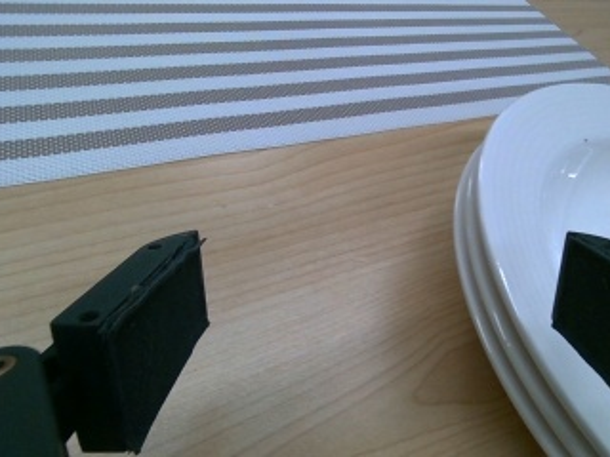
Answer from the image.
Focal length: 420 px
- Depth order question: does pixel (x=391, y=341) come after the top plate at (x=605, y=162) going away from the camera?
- No
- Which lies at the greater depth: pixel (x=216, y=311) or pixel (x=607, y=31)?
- Pixel (x=607, y=31)
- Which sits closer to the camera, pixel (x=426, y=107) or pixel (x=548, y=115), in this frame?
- Pixel (x=548, y=115)
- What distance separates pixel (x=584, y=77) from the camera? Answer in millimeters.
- 309 mm
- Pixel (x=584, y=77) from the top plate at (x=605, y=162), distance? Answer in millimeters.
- 179 mm
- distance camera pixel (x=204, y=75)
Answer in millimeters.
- 232 mm
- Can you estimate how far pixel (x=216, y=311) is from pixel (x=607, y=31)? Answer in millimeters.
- 450 mm
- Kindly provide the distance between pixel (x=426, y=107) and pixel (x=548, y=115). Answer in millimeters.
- 87 mm
